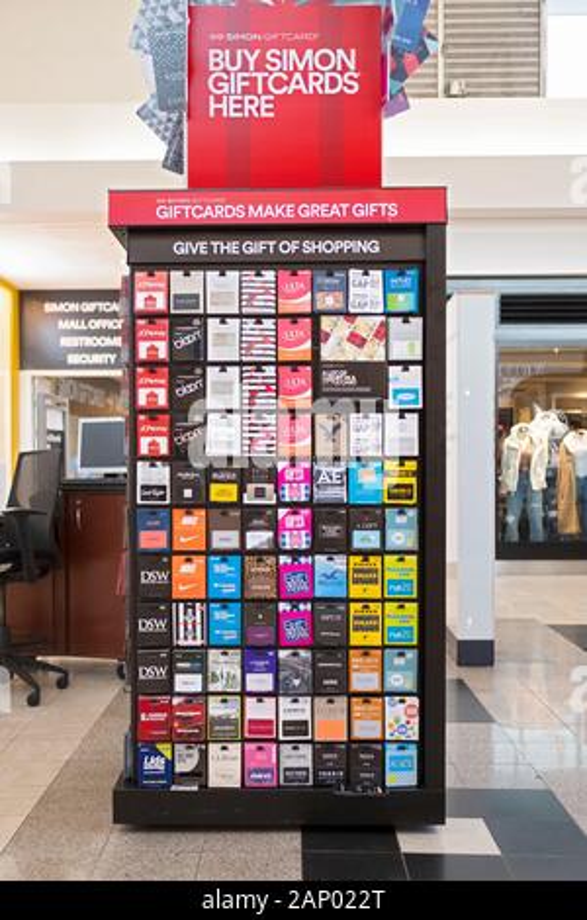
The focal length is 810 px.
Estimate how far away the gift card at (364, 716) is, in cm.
273.8
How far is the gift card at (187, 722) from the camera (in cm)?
274.4
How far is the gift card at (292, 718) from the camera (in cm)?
274.4
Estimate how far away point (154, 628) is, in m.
2.734
